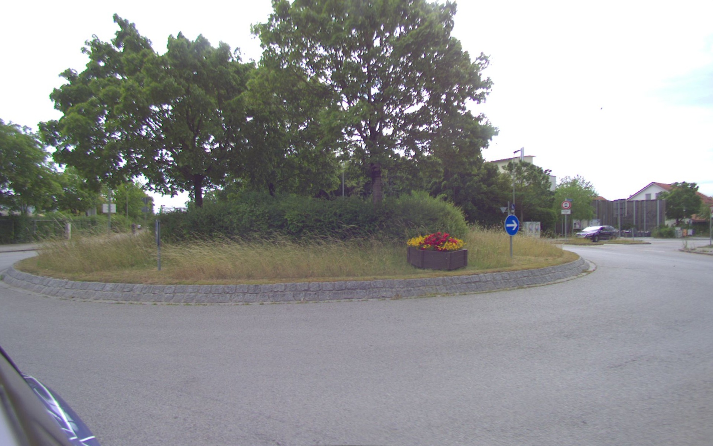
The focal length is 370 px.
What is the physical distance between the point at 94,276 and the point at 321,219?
553cm

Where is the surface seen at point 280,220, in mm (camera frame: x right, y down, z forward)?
(-2102, -39, 11113)

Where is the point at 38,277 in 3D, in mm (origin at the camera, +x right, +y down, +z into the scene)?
(-6558, 1127, 7786)

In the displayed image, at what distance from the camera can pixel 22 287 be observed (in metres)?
6.93

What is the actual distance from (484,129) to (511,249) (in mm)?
3438

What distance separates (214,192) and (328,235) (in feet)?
12.2

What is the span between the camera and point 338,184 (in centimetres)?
2148

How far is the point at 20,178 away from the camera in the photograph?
2439 centimetres

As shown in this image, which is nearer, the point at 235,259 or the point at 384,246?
the point at 235,259

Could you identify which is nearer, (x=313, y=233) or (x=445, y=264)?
(x=445, y=264)

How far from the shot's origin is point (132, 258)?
9.20 meters

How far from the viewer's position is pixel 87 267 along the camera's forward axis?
7693 mm

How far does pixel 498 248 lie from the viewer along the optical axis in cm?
956

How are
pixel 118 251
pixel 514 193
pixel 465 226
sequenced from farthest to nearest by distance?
pixel 514 193, pixel 465 226, pixel 118 251

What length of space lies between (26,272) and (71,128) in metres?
4.77

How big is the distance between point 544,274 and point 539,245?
3.65 m

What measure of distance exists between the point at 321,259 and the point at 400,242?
136 inches

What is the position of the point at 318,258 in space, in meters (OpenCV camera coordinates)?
(-0.69, 0.75, 7.78)

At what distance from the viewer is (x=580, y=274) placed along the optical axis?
333 inches

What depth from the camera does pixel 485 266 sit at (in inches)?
297

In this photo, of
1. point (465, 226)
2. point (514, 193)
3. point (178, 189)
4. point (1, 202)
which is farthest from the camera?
point (514, 193)

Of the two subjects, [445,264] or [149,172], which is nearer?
[445,264]

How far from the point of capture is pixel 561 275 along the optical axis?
8229mm
